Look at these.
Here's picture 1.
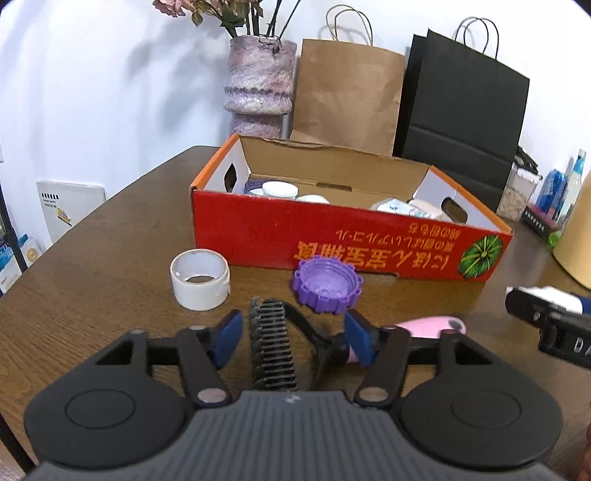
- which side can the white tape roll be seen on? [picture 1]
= left
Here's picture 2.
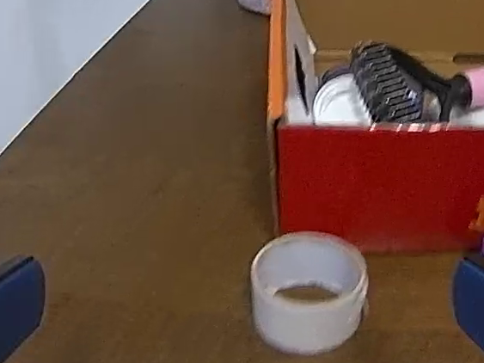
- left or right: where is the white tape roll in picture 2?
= right
